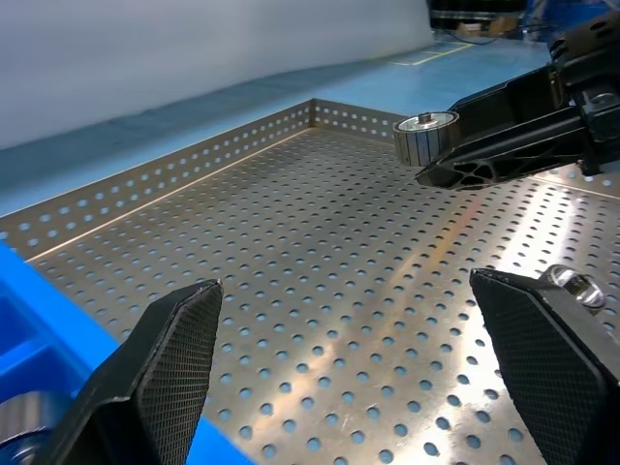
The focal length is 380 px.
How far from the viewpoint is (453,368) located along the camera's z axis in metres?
0.21

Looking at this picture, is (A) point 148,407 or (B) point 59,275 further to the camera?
(B) point 59,275

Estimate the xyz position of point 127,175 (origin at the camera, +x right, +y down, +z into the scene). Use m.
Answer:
(-0.163, -0.053, 0.341)

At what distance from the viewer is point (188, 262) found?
0.28 meters

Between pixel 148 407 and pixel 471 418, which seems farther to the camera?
pixel 471 418

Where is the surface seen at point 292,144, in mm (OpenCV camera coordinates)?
(-22, -111, 473)

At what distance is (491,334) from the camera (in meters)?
0.10

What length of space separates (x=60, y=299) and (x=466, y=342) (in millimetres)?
216

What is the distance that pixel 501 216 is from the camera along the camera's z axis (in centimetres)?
33.3

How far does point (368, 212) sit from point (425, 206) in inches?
2.10

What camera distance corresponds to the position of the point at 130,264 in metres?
0.28

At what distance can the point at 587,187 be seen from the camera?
1.215 feet

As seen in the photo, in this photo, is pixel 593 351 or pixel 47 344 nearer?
pixel 593 351

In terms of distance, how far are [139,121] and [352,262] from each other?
0.43 meters

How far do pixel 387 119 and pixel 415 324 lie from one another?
0.30 m

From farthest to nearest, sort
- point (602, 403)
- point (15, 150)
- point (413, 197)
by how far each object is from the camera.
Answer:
point (15, 150)
point (413, 197)
point (602, 403)

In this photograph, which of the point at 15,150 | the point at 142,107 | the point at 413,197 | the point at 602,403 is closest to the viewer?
the point at 602,403

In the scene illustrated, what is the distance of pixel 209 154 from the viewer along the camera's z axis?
1.322ft

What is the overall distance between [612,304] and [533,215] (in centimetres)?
10.9

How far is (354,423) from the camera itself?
0.18 meters

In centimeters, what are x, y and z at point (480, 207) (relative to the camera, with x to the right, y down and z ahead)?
(15.4, -2.4, 34.5)

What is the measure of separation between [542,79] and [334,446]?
0.680 ft

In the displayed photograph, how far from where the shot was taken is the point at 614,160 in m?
0.15
